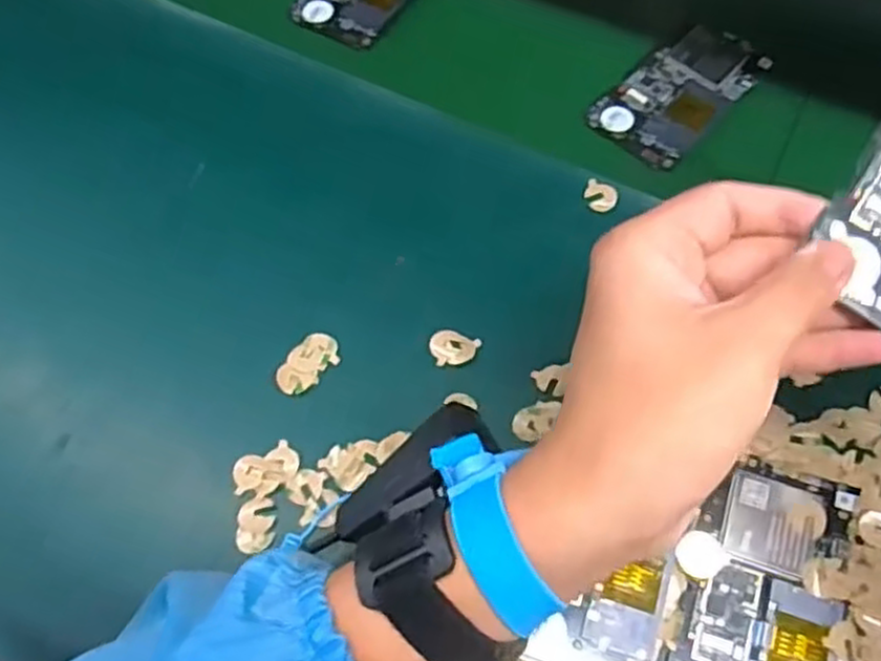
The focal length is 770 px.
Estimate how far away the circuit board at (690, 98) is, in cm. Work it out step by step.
Opposite edges: (737, 36), (625, 149)
True size ≈ 10.1 cm
Size in pixels = √((737 - 625)² + (149 - 36)²) = 159 px
Distance = focal length × true size / size in pixels = 770 × 10.1 / 159 = 48.9 cm
